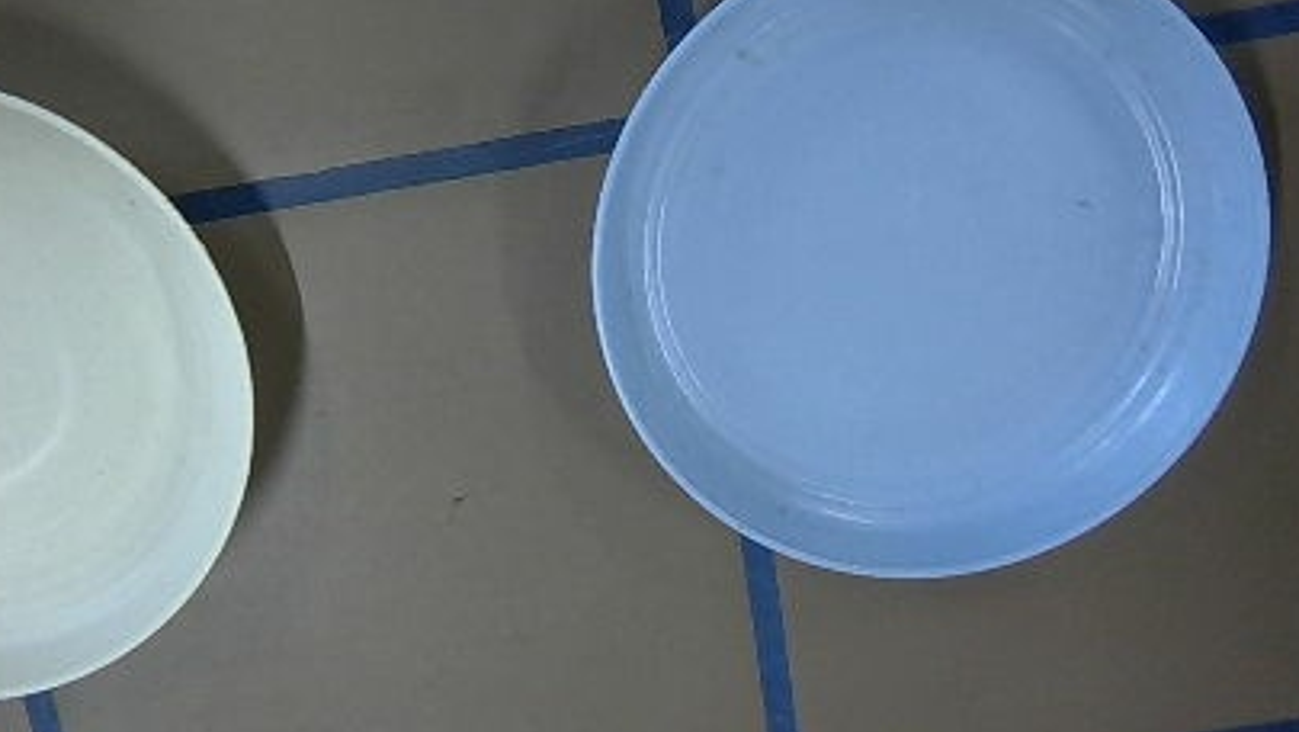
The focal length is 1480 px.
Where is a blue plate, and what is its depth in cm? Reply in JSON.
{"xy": [928, 261], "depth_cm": 46.6}
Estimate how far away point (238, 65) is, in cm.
45.5
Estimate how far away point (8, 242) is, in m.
0.461
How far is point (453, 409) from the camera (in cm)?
48.0
